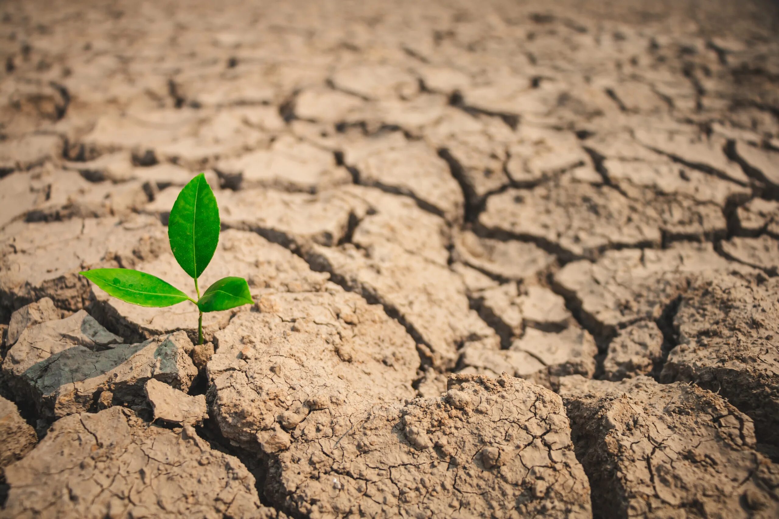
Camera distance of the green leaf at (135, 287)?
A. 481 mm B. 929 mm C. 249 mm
C
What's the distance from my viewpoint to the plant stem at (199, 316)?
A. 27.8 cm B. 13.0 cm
A
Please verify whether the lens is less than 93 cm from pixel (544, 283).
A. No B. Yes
B
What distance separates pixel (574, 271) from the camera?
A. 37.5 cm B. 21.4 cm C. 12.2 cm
A
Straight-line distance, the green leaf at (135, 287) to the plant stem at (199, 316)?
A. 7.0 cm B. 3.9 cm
B
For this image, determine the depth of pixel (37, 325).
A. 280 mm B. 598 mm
A
